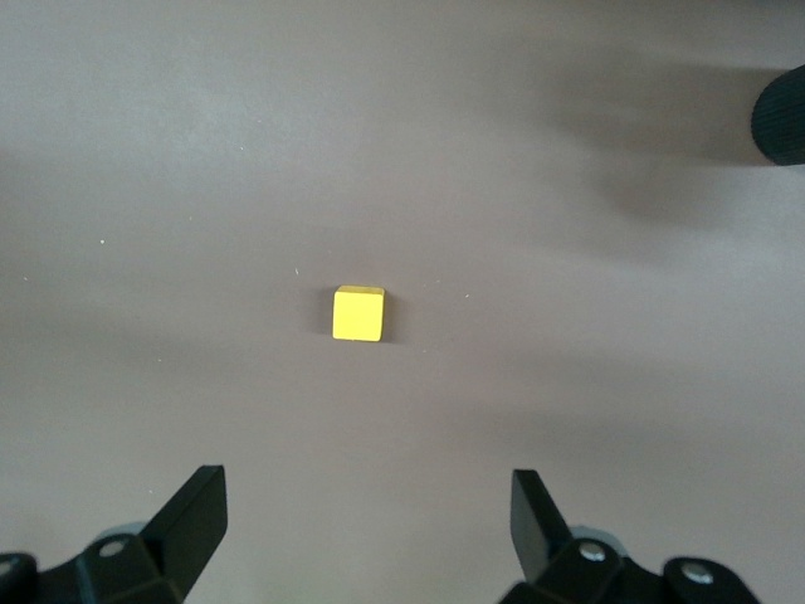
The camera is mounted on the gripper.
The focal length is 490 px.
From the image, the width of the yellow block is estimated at 52 mm.
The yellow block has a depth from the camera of 500 mm.
